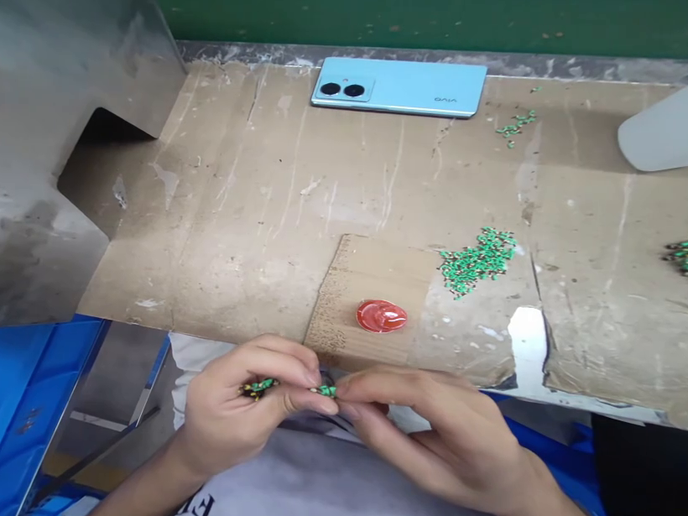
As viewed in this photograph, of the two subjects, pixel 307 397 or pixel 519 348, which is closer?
pixel 307 397

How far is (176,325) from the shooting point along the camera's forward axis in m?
0.21

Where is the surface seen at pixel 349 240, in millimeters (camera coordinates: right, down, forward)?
(3, -21, 265)

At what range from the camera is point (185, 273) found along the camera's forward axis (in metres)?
0.23

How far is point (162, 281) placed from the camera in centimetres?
22.3

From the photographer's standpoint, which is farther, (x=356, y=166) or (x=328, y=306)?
(x=356, y=166)

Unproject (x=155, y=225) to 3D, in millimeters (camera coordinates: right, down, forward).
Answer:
(-193, -47, 237)

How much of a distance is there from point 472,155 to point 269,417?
0.35 m

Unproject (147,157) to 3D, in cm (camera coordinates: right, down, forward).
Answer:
(-21.5, -15.1, 25.7)

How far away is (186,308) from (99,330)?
35.3 centimetres

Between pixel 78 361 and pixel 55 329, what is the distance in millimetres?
136

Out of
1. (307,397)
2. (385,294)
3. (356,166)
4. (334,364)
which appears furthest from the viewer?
(356,166)

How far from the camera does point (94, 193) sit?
0.23 metres

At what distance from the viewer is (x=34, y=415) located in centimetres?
28.1

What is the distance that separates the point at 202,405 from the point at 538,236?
332 millimetres

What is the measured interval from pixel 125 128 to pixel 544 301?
478 millimetres

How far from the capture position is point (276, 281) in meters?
0.24

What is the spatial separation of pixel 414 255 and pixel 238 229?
6.78 inches

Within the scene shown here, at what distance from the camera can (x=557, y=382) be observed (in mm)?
264

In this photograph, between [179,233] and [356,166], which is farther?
[356,166]

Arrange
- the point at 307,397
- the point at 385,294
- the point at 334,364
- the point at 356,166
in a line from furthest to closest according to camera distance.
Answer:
the point at 356,166 → the point at 385,294 → the point at 334,364 → the point at 307,397

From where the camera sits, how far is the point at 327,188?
11.10 inches

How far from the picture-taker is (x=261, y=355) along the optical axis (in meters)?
0.13
